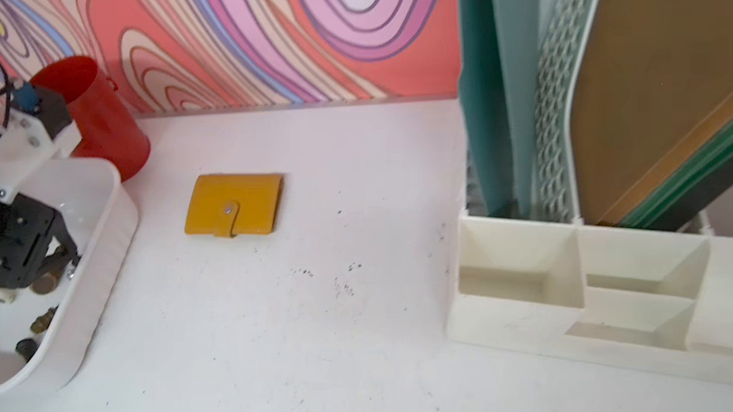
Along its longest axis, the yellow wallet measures 4 inches.
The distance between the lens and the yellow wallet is 18 inches.
